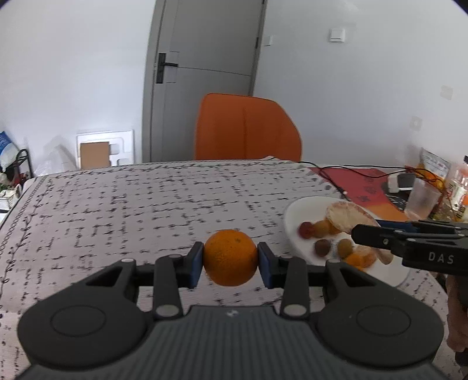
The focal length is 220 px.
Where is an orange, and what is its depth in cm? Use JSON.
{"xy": [230, 257], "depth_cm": 12.2}
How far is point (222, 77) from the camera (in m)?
1.532
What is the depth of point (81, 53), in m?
1.006
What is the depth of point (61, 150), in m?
1.177
